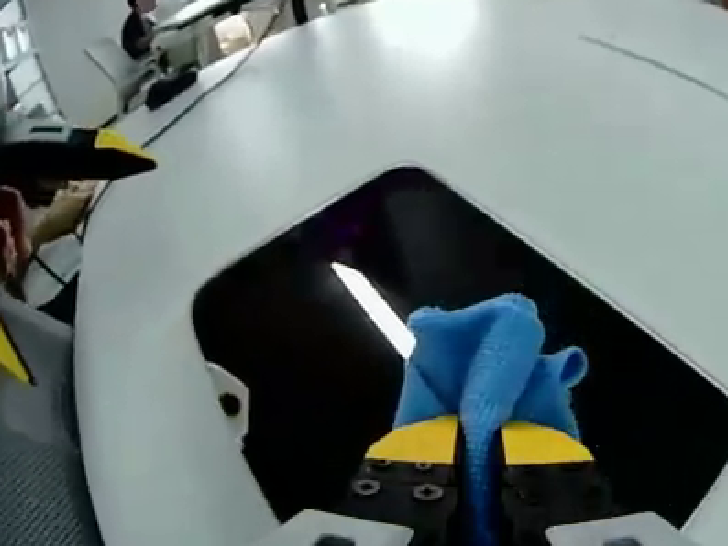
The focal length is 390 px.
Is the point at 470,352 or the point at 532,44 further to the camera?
the point at 532,44

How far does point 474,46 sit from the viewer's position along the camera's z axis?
0.354 m

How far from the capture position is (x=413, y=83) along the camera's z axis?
0.317m

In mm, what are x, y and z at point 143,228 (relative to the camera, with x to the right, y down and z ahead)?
(-186, -33, 283)

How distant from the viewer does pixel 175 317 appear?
0.208 meters

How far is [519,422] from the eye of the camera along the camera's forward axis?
0.323 ft

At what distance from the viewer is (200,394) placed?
17.1 centimetres

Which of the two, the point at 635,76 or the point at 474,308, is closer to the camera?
the point at 474,308

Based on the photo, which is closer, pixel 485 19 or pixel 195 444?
pixel 195 444

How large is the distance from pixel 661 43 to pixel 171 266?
55.6 centimetres

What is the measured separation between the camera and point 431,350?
12.5 centimetres

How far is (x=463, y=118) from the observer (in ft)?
0.847

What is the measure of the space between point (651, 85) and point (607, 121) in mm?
101

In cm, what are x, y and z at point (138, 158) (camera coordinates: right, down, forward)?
(-15.1, -6.8, 21.3)

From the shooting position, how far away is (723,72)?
0.241 m

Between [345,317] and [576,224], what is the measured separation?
0.123 m

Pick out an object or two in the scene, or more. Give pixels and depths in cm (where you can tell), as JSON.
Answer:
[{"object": "mirror", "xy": [382, 295]}, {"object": "cloth", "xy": [479, 360], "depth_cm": 11.1}]

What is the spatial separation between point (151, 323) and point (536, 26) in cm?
50.3
